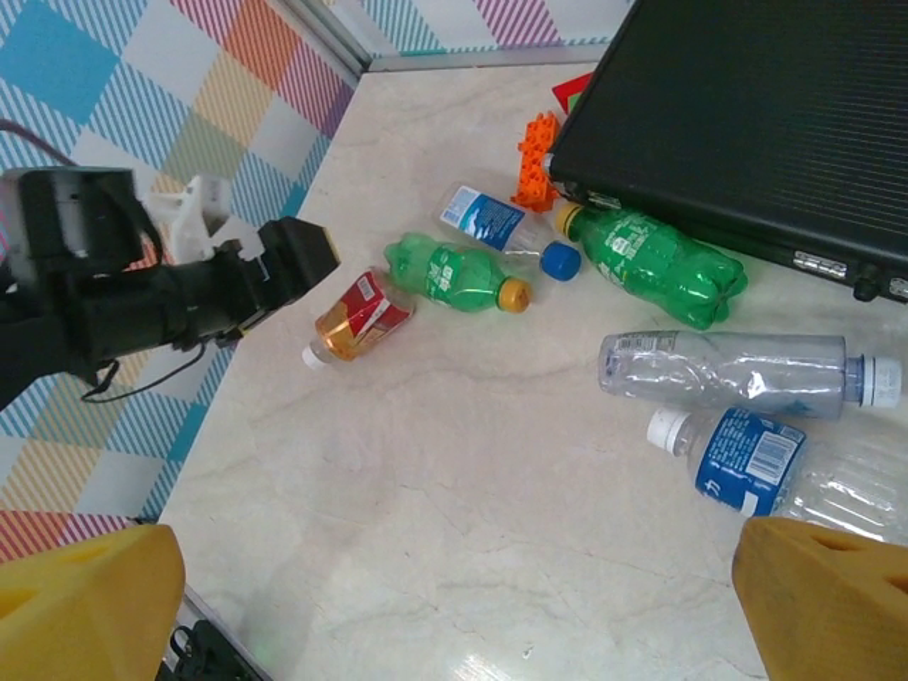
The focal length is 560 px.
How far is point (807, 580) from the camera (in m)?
0.076
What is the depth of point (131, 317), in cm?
36.4
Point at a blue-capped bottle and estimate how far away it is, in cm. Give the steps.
Position in the image: (512, 230)
Edge pixels: (501, 251), (521, 207)
Apparent size = √((521 − 501)² + (251 − 207)²) = 48 px
Actual size ≈ 4.4 cm
Depth = focal length × actual size / apparent size = 560 × 4.4 / 48 = 51.3 cm
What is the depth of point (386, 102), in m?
0.738
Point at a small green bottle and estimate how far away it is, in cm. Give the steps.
Position in the image: (461, 277)
Edge pixels: (449, 306), (465, 247)
Apparent size = √((465 − 449)² + (306 − 247)²) = 61 px
Actual size ≈ 5.6 cm
Depth = focal length × actual size / apparent size = 560 × 5.6 / 61 = 51.4 cm
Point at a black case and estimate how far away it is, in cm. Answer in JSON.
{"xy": [745, 121], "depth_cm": 40.0}
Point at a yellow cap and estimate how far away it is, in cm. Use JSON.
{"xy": [515, 294], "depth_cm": 48.6}
